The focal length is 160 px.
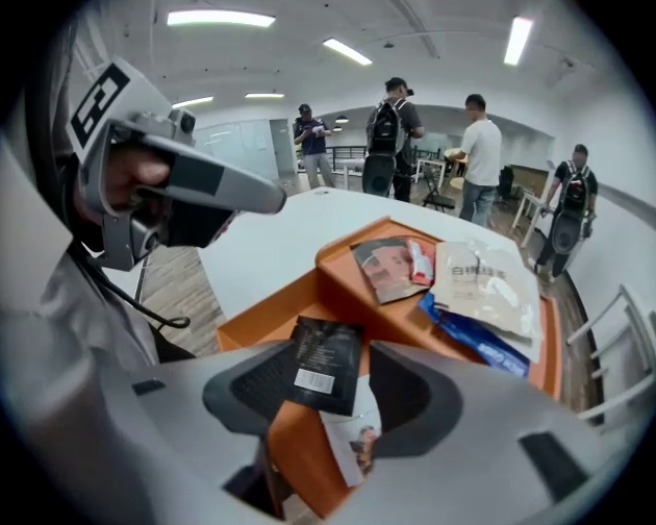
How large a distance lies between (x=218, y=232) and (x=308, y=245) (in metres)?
0.196

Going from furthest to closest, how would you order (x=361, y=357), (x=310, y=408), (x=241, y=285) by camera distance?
(x=241, y=285) > (x=361, y=357) > (x=310, y=408)

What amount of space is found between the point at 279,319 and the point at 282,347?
0.093m

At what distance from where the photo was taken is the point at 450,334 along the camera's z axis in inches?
3.25

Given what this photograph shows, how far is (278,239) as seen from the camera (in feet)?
1.131

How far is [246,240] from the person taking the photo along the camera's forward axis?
355mm

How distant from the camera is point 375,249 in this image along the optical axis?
6.50 inches

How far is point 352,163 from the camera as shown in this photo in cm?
201.1

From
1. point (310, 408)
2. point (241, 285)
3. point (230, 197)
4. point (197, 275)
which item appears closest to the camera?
point (230, 197)

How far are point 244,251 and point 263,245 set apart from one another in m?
0.045

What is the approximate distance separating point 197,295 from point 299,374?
5.483ft

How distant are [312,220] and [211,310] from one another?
128.3 cm

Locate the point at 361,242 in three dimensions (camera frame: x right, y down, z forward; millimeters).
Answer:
(40, -24, 181)

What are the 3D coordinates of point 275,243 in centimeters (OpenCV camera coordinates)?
(-11.4, -4.2, 33.0)

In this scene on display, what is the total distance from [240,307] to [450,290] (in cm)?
24.2

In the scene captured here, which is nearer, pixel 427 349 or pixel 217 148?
pixel 427 349

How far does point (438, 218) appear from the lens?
39.0cm

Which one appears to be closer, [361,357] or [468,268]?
[468,268]

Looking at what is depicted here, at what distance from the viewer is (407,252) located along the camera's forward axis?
15.2 centimetres

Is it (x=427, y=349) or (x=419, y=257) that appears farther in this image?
(x=419, y=257)

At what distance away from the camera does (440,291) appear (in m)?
0.100

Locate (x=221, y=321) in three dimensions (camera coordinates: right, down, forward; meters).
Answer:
(-0.835, 0.457, 1.053)

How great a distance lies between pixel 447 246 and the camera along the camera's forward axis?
13.8cm
